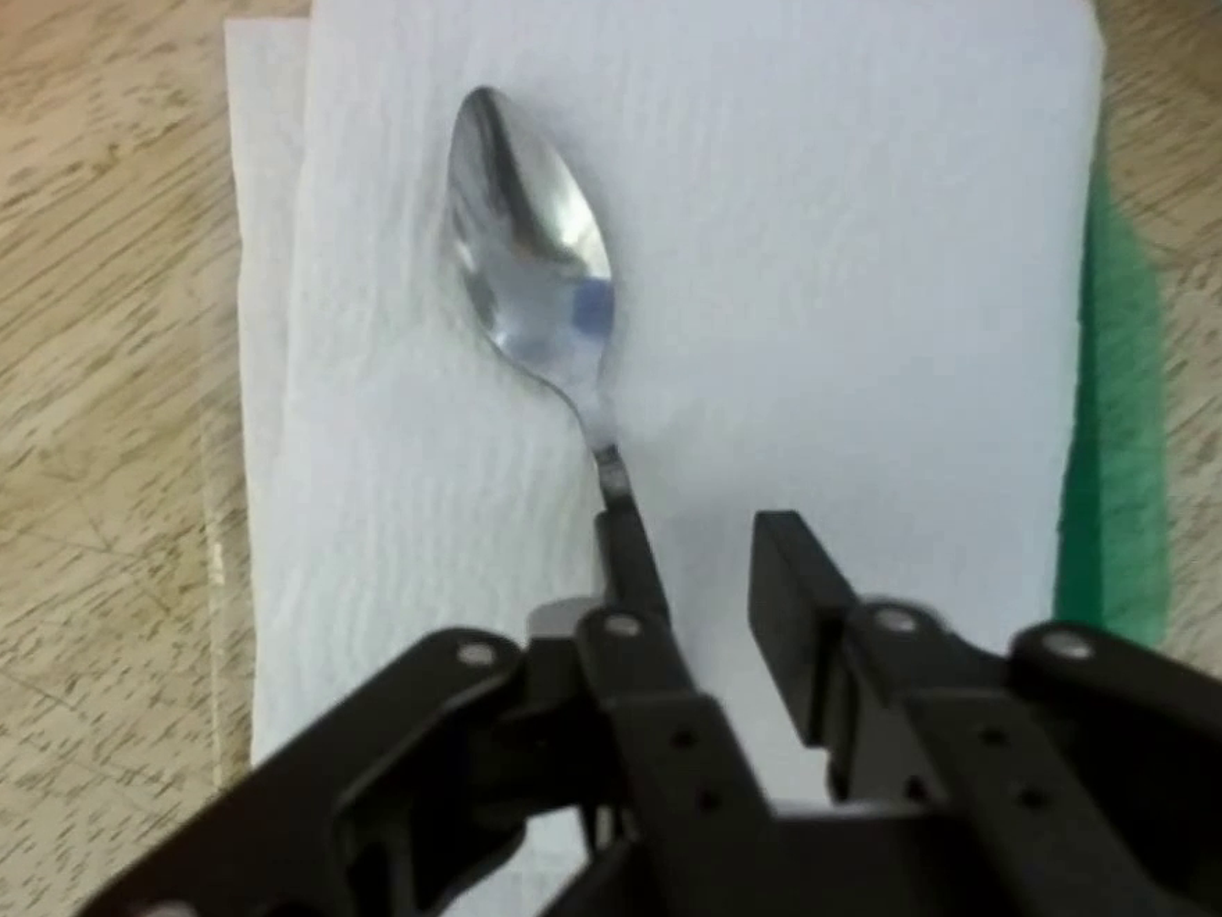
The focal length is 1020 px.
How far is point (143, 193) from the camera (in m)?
0.189
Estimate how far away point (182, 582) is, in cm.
18.9
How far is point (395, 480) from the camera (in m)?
0.183
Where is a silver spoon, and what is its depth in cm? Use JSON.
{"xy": [526, 235], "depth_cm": 18.1}
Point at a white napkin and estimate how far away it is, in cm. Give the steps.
Position in the image: (822, 128)
Edges: (242, 341), (1071, 408)
Size in the image = √((1071 - 242)² + (408 - 341)²) = 832 px
True size ≈ 15.5 cm
Distance from the camera = focal length · true size / size in the image = 1020 · 15.5 / 832 = 19.0 cm
